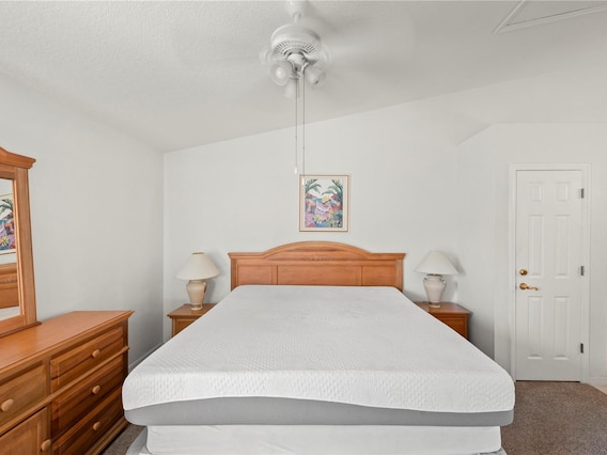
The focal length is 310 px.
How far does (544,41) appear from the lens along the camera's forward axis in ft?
6.97

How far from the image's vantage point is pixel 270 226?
3.63 metres

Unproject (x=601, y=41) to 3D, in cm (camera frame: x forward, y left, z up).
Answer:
(218, -215, 135)

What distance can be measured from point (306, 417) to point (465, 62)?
2.65 meters

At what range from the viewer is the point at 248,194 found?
3.65 metres

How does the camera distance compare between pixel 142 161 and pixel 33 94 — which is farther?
pixel 142 161

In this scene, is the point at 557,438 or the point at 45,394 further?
the point at 557,438

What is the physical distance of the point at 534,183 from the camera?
285 centimetres

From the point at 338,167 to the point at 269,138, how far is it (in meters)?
0.87

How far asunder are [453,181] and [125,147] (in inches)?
138

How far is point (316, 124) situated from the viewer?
11.8 ft

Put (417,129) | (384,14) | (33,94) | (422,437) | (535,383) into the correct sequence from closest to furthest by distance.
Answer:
(422,437), (384,14), (33,94), (535,383), (417,129)

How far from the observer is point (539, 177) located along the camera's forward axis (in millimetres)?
2845

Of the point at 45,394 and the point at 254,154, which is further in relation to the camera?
the point at 254,154

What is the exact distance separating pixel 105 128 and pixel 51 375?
198 cm

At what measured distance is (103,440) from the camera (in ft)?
6.49

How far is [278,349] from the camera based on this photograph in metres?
1.70

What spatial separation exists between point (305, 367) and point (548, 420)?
2.15 meters

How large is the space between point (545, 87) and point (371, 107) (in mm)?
1553

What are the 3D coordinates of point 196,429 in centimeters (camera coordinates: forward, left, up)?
(144, 49, -93)

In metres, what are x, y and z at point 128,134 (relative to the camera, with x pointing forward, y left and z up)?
(2.99, 1.67, 0.90)

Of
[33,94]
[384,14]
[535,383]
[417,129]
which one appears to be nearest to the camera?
[384,14]

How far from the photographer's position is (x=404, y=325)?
6.89ft
